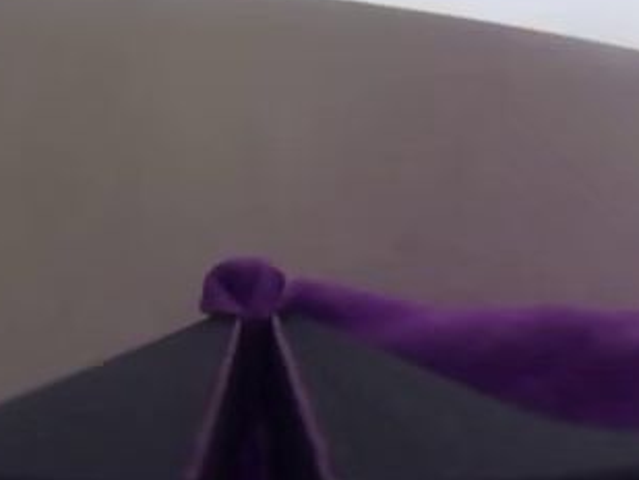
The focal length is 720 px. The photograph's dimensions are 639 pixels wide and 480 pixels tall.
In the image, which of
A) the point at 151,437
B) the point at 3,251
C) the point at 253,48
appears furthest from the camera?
the point at 253,48

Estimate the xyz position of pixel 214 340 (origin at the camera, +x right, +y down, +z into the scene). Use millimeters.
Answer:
(-13, 13, 87)

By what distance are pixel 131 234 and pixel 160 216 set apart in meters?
0.012

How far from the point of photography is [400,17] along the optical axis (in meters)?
0.294

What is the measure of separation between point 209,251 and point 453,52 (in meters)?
0.141

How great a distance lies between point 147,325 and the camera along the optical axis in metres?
0.221

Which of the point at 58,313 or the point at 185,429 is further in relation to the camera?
the point at 58,313

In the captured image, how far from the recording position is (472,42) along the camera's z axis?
0.303 m

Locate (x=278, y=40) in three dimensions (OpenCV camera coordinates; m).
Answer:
(-0.016, -0.078, 0.270)

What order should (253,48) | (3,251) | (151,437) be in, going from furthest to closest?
(253,48) > (3,251) > (151,437)

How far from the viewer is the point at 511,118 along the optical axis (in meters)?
0.296

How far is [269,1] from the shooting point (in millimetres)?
275

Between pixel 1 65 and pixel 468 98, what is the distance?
0.612ft

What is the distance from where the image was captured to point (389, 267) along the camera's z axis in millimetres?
255

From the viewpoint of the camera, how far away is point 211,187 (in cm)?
24.2

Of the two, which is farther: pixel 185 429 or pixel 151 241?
pixel 151 241

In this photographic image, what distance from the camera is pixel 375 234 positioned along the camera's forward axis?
25.7cm

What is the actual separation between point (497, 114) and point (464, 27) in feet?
0.143

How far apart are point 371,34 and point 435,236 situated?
3.50 inches

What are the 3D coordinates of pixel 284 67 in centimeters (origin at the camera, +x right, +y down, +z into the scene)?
(-1.3, -6.6, 26.7)

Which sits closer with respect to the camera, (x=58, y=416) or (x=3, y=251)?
(x=58, y=416)

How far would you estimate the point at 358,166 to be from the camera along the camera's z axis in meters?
0.264

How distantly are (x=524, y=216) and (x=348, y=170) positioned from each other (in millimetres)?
77
